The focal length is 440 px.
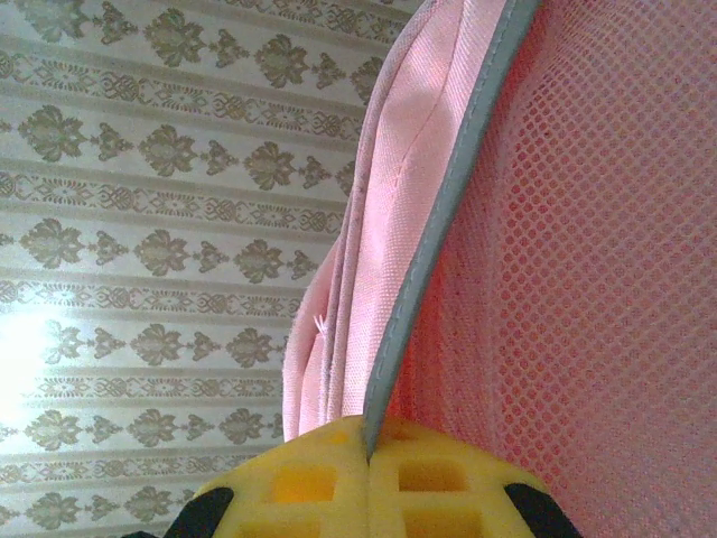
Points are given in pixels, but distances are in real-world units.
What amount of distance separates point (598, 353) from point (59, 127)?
0.650 m

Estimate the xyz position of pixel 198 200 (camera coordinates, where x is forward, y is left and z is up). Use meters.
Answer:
(0.611, 0.228, 0.096)

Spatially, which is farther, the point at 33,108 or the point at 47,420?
the point at 47,420

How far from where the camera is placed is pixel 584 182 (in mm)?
105

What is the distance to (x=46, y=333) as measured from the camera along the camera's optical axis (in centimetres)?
60.2

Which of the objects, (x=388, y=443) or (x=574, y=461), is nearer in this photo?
(x=388, y=443)

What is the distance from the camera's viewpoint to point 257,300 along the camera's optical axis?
2.204ft

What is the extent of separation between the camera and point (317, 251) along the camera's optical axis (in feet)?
2.225

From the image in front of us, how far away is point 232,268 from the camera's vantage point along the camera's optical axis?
64.9 centimetres

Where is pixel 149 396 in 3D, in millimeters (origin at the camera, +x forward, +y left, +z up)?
(665, 325, -195)

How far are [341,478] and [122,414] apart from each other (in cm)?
72.2

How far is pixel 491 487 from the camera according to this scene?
0.062 metres

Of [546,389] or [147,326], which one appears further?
[147,326]

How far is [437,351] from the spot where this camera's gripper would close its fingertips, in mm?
26

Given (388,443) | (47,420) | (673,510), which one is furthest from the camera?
(47,420)

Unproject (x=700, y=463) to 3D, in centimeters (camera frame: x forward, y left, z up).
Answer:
(9.5, -7.5, -4.3)

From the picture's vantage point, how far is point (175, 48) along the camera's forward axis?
55.5cm

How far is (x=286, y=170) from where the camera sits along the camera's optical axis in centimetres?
63.4

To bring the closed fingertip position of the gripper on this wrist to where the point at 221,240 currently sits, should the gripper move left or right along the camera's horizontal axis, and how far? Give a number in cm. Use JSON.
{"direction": "left", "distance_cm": 20.5}

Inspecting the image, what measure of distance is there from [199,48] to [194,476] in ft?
2.146

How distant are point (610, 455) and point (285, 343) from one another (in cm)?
63.3

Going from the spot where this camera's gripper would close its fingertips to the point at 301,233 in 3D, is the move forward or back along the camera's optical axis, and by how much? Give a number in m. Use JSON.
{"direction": "forward", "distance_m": 0.571}

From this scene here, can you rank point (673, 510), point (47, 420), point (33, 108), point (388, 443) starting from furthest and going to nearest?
point (47, 420)
point (33, 108)
point (673, 510)
point (388, 443)

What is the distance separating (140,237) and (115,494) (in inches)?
16.71

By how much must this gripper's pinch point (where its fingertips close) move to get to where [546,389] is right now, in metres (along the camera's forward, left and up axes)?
(0.011, -0.043, 0.007)

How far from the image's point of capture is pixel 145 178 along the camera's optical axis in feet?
1.919

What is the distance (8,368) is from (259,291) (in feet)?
1.169
